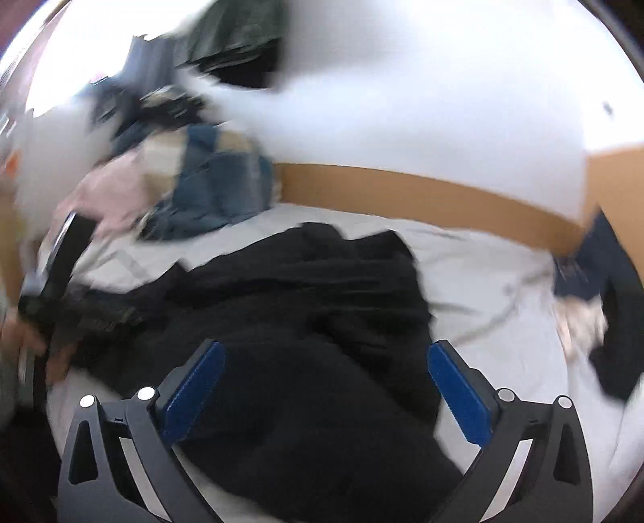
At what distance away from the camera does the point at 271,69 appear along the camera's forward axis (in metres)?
1.017

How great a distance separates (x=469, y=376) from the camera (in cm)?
7.1

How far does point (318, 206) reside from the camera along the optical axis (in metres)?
1.162

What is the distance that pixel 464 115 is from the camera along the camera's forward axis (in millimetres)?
761

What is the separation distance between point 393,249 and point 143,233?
62.7 cm

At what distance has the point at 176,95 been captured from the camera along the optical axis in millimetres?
1006

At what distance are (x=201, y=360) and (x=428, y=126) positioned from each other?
1.119m

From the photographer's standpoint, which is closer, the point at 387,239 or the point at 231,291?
the point at 231,291

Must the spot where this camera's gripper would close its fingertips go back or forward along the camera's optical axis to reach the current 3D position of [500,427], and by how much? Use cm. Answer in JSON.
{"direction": "back", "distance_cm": 8.5}

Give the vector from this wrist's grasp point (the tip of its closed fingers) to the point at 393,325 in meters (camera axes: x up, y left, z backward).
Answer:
(-0.019, -0.066, -0.099)

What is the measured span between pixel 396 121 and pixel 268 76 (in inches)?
30.71

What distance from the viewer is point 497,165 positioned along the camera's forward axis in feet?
2.510

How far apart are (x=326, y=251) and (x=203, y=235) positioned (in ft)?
1.399

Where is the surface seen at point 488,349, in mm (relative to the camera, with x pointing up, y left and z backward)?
(-103, -212, -254)

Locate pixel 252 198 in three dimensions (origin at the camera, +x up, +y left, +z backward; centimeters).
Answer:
(26.1, 26.1, -86.8)

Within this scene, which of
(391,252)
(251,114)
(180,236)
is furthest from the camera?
(251,114)

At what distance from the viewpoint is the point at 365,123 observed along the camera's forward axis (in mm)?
974

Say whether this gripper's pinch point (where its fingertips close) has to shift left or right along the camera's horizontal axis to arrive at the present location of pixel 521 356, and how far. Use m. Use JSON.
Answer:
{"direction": "right", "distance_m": 0.258}

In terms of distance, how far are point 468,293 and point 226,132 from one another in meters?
1.004

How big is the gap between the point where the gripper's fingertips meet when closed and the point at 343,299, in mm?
130

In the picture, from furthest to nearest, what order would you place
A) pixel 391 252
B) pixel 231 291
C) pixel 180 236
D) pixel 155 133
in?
pixel 155 133 > pixel 180 236 > pixel 391 252 > pixel 231 291

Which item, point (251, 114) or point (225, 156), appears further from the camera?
point (251, 114)

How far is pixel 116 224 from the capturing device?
23.59 inches

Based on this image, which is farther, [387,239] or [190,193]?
[190,193]

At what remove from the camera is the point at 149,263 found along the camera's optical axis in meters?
0.409

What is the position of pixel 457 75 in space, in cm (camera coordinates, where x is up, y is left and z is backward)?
(83.5, -58.1, -70.1)

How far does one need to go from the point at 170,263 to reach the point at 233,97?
1.396 metres
